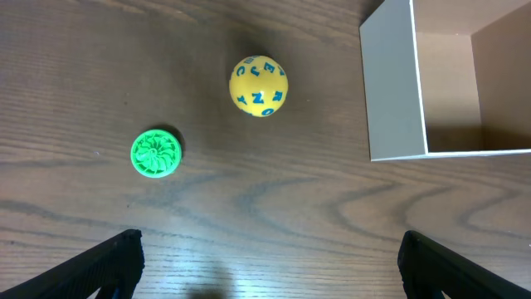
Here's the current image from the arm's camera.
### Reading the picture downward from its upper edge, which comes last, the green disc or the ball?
the green disc

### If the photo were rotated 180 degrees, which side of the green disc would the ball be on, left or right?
left

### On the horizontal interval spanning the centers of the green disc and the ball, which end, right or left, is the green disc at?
left

